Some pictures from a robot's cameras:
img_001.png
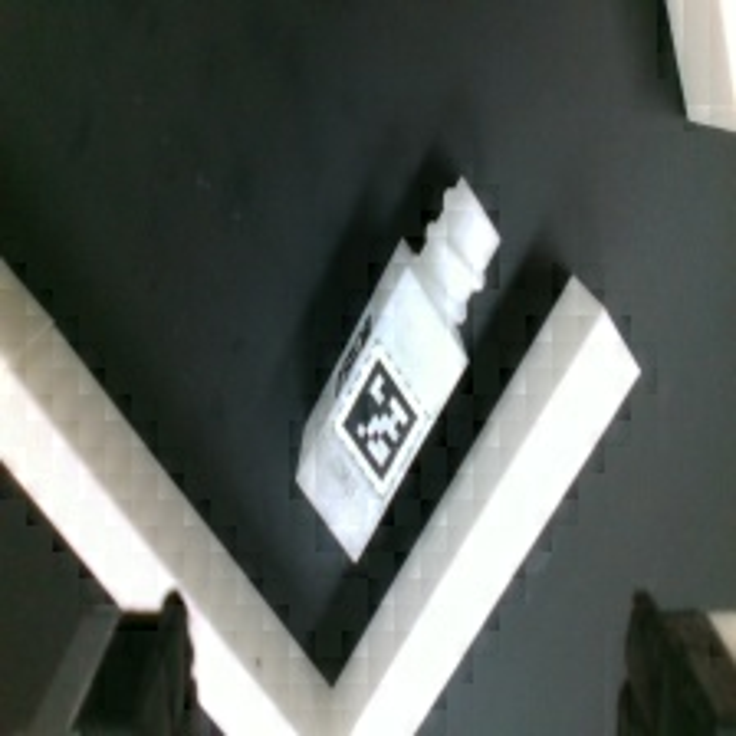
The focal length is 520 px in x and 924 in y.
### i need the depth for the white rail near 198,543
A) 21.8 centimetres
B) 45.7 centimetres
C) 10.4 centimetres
A)

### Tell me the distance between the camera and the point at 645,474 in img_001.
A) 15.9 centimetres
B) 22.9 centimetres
B)

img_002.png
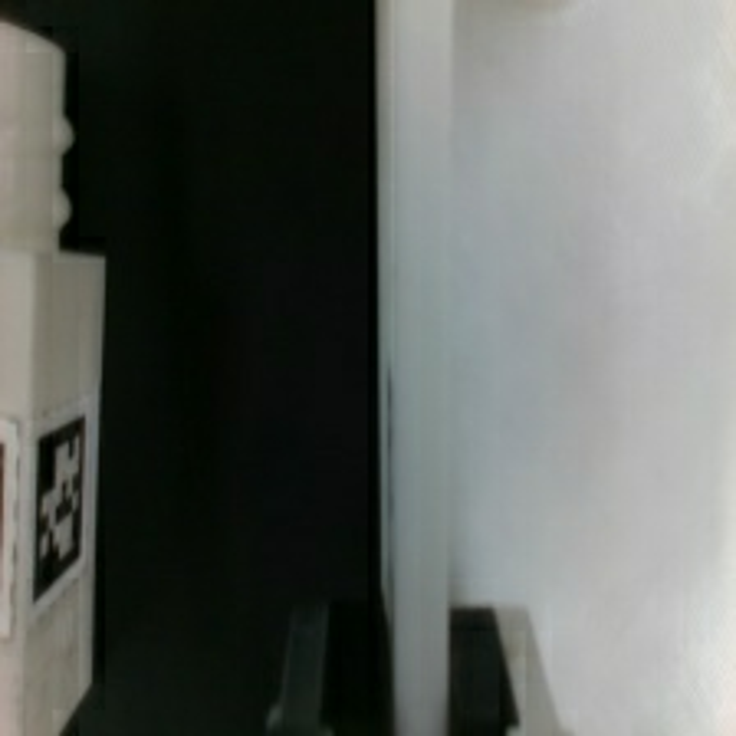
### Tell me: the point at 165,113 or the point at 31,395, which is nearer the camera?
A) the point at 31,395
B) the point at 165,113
A)

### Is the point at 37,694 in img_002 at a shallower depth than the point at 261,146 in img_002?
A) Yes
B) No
A)

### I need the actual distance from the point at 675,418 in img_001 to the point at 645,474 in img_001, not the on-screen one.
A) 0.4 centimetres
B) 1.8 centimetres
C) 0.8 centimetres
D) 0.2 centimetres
B)

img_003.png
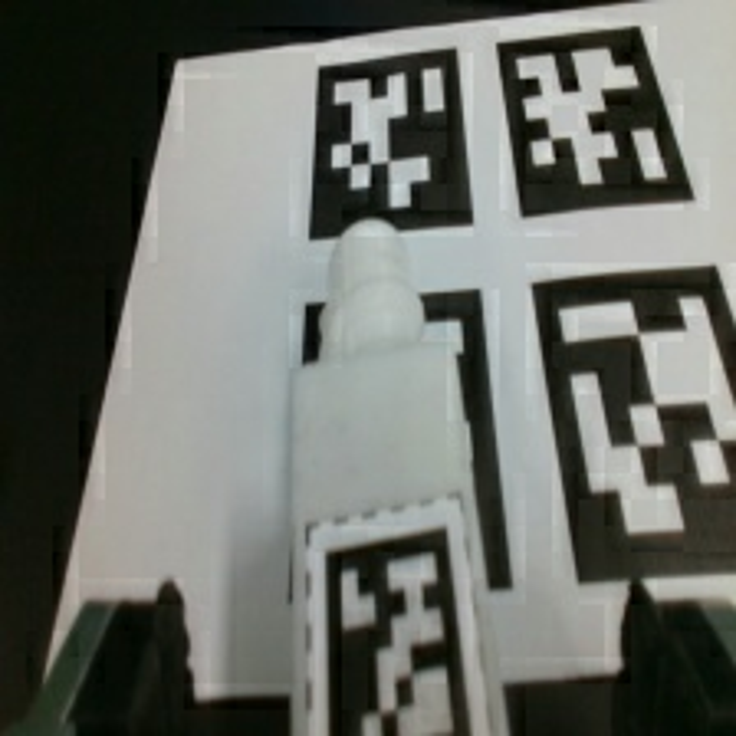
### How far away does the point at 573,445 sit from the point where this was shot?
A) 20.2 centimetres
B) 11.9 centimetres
B)

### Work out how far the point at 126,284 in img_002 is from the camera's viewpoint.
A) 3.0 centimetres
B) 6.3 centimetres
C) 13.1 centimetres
C)

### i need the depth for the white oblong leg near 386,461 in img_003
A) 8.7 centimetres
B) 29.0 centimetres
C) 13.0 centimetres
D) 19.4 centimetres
A)

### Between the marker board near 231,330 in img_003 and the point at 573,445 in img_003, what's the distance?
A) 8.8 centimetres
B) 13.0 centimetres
A)

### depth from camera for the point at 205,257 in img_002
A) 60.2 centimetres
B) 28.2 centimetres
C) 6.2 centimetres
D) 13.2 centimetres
D)

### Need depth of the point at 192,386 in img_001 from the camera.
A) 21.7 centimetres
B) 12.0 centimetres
A)

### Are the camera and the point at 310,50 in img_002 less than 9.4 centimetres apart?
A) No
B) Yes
A)

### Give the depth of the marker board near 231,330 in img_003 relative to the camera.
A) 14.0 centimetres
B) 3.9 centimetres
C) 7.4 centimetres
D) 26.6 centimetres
A)

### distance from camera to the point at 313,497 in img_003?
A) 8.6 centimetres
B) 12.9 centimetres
A)

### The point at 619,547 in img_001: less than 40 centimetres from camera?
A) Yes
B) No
A)

